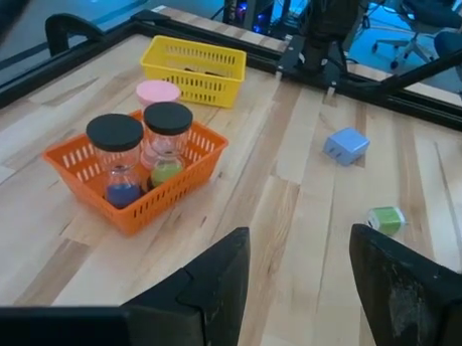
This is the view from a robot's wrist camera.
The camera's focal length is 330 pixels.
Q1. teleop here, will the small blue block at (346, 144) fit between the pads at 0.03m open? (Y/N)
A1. N.

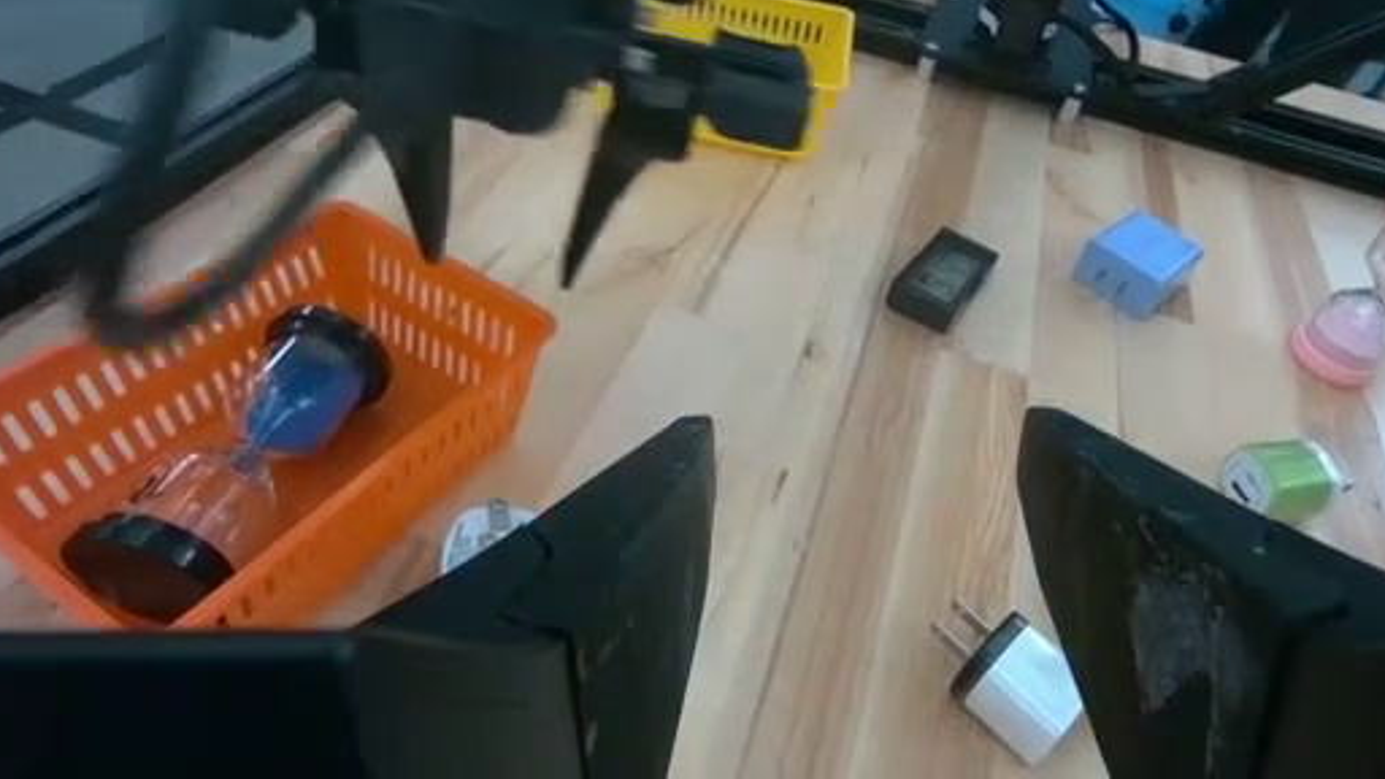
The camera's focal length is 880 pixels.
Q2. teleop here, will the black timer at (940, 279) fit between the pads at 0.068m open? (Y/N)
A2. Y.

